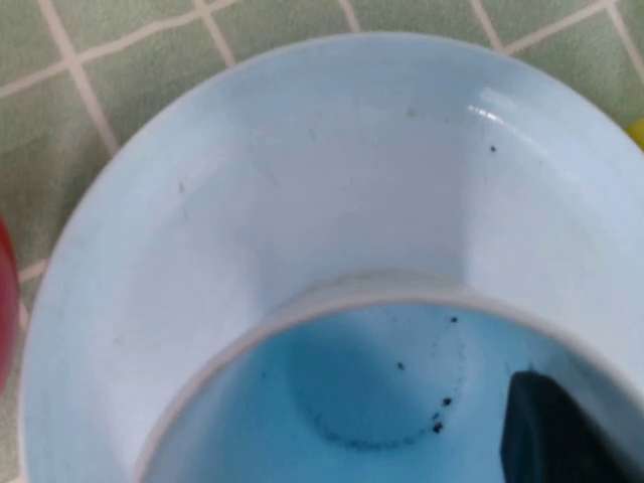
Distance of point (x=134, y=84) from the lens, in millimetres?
181 mm
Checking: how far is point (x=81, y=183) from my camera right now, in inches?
7.0 in
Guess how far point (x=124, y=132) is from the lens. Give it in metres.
0.179 m
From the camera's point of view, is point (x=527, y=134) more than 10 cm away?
Yes
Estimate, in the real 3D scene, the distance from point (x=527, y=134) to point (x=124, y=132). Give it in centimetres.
12.2 cm
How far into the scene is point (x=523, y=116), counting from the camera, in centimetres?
18.6 cm
